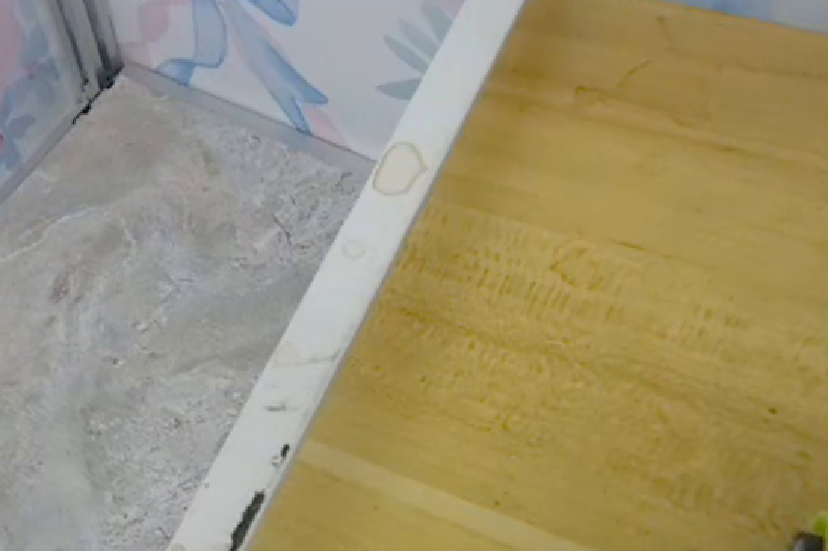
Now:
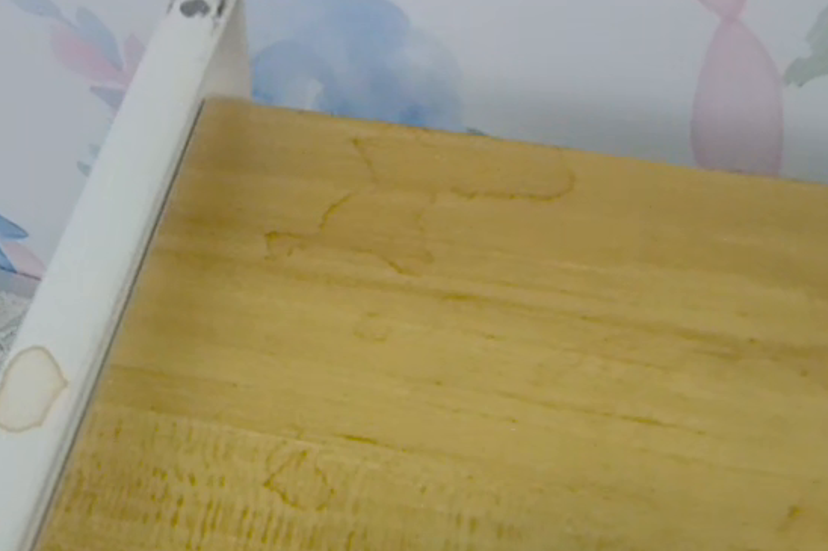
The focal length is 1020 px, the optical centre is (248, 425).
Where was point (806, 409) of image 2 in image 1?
out of view
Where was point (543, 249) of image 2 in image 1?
[805, 119]
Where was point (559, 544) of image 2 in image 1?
[772, 336]
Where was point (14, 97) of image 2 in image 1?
out of view
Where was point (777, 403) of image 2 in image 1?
out of view
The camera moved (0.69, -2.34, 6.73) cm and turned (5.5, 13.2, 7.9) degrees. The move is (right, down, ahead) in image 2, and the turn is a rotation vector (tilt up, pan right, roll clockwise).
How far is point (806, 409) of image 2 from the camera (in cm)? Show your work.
Match in image 1: out of view, so can't triangulate
Depth: about 16.0 cm
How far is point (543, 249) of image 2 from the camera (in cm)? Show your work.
Match in image 1: (805, 119)
Lens distortion: small, but non-square pixels can throw off triangulation
Depth: about 18.1 cm
